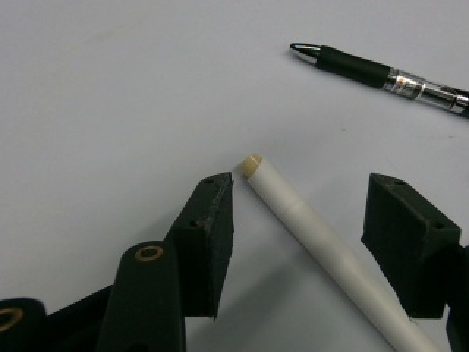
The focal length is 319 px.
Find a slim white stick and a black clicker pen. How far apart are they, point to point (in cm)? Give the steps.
Slim white stick: at (314, 236), depth ≈ 13.1 cm
Black clicker pen: at (419, 88), depth ≈ 16.7 cm
Offset across the image ≈ 9.3 cm
Depth offset = 16.7 − 13.1 = 3.6 cm
Total distance = √(offset across the image² + depth offset²) = √(9.3² + 3.6²) = 10.0 cm
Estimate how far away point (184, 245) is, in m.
0.069
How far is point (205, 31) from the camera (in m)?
0.180
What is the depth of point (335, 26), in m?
0.191
